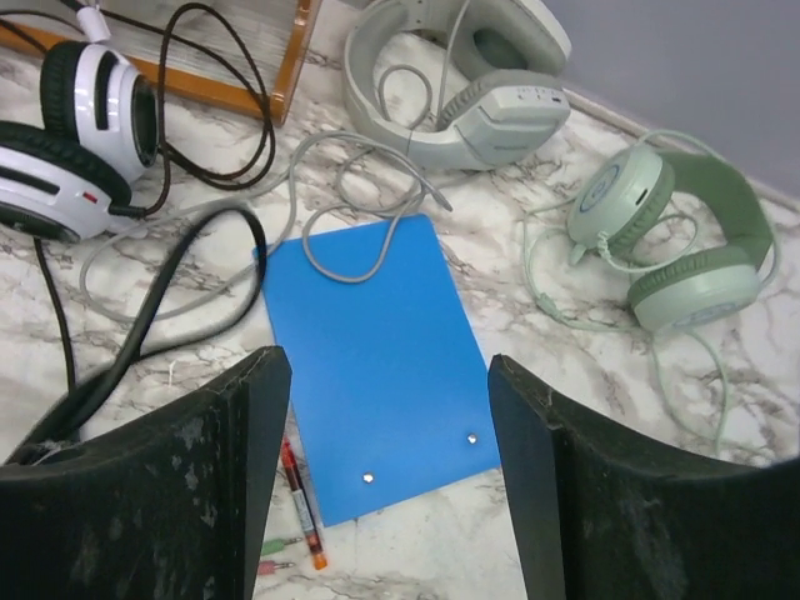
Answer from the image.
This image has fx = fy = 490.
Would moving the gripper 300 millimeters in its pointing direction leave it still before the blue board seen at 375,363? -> No.
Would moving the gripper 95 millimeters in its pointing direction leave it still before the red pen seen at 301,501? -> No.
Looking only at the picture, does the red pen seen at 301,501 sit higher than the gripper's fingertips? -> No.
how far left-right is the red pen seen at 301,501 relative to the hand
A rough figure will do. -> From here, 0.07 meters to the left.
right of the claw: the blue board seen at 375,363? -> No.
